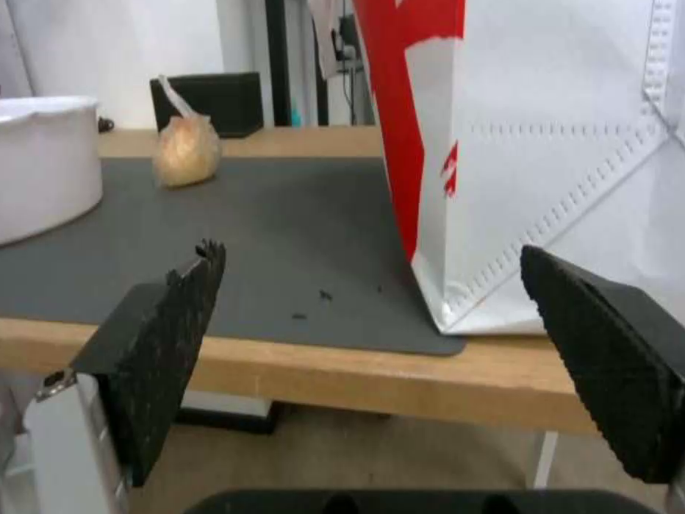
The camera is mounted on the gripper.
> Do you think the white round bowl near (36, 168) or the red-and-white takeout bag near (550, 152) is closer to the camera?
the red-and-white takeout bag
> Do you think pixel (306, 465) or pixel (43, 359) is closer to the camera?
pixel (43, 359)
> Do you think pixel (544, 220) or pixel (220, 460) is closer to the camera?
pixel (544, 220)
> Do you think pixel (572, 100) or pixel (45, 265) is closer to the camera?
pixel (572, 100)
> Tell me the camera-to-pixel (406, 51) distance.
about 0.202 m
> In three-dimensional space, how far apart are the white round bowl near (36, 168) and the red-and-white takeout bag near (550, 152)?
about 0.456 m
